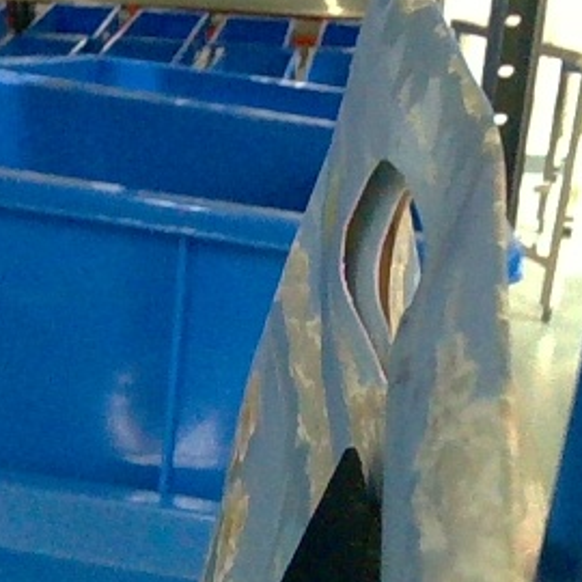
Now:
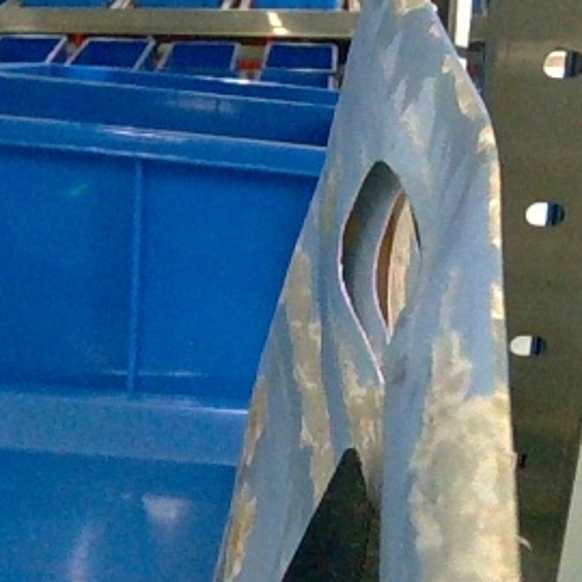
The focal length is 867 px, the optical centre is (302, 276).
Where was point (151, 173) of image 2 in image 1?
[197, 246]
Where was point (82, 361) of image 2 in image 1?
[108, 451]
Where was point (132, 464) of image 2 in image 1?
[159, 579]
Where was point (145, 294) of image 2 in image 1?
[183, 384]
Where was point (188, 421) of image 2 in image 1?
hidden
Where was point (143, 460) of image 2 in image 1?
[171, 573]
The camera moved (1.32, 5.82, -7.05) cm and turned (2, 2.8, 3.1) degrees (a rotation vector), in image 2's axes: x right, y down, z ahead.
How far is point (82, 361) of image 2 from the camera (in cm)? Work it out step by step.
In image 1: (108, 451)
Lens distortion: small
Without the rotation = (108, 451) rotated by (-2, -2.8, -3.1) degrees = (72, 497)
Disparity in y = 497 - 361 = 136 px
Pixels from centre = 497 - 276 = 221 px
Depth = (focal length * move down - pixels from centre * move ahead) / disparity = (867 * 5.82 - 221 * (-7.05)) / 136 = (5045.94 - (-1558.05)) / 136 = 6603.99 / 136 = 48.6 cm
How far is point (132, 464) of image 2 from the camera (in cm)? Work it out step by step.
In image 1: (159, 579)
Lens distortion: small
Without the rotation = (159, 579) rotated by (-2, -2.8, -3.1) degrees = (131, 625)
Disparity in y = 625 - 464 = 161 px
Pixels from centre = 625 - 276 = 349 px
Depth = (focal length * move down - pixels from centre * move ahead) / disparity = (867 * 5.82 - 349 * (-7.05)) / 161 = (5045.94 - (-2460.45)) / 161 = 7506.39 / 161 = 46.6 cm
